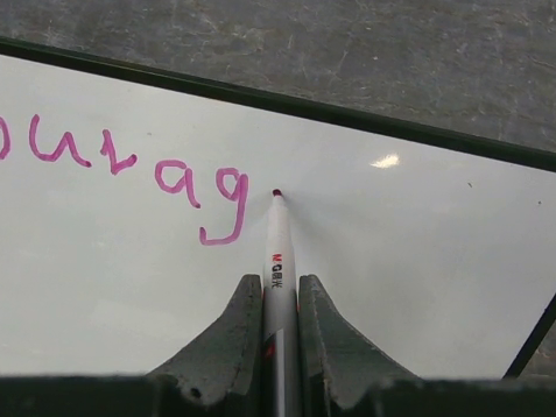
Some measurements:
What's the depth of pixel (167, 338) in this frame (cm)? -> From the lens, pixel (167, 338) is about 24.6 centimeters away.
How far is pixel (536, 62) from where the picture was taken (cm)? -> From the viewpoint of this photo, pixel (536, 62) is 38.0 centimeters away.
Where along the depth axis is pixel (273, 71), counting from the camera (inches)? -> Pixel (273, 71) lies at roughly 14.9 inches from the camera.
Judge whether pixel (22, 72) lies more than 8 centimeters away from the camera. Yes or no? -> yes
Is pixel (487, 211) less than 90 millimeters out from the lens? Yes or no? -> no
